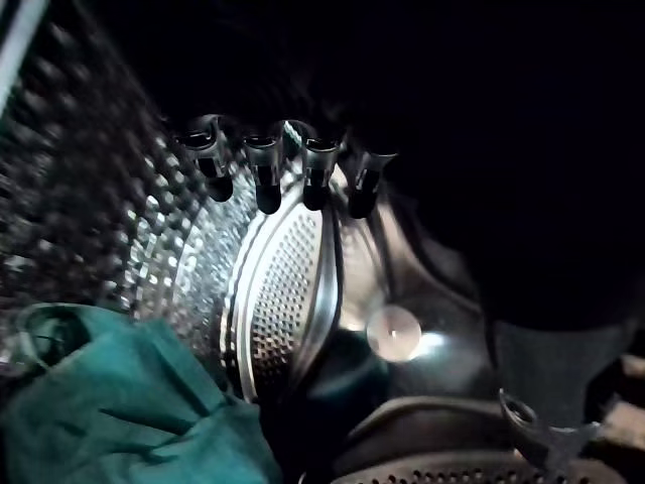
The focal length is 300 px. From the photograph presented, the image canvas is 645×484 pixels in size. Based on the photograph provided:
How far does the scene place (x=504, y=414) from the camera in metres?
0.118

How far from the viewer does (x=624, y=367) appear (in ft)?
0.325

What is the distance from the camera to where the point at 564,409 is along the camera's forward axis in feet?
0.333

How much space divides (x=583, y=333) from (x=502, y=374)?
0.102 ft

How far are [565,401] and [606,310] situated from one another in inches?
1.71

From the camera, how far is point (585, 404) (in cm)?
9.8

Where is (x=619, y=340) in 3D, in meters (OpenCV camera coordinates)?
(0.077, 0.024, 0.080)

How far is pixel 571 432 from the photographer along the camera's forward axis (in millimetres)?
104

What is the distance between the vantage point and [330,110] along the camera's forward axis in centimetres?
6.5

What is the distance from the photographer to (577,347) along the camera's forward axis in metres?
0.087

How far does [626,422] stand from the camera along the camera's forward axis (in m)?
0.099

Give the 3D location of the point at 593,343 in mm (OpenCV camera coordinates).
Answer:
(73, 26, 84)

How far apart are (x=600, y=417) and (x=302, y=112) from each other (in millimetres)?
132

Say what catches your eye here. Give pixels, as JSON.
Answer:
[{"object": "teal-green garment", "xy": [122, 404]}]
